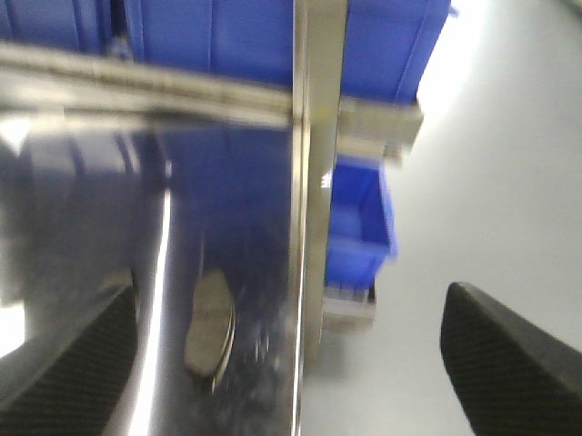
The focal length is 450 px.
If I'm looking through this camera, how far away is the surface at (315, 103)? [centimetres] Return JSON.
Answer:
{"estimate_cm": 60.3}
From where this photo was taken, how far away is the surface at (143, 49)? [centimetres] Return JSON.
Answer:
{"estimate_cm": 66.6}
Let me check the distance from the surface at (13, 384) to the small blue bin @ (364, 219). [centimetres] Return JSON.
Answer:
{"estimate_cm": 123.2}
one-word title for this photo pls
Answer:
Workspace
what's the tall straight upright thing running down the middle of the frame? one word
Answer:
Post
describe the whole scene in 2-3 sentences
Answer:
A blurry wrist-camera view with dark gripper tips in the two lower corners and an upright metal post down the middle. Left of the post is a dark, shiny-looking area with a tan elongated object in it, and to the right is a plain light grey area. Blue box-like shapes show along the top and just right of the post.
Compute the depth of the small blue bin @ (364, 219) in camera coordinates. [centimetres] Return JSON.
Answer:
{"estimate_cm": 127.7}
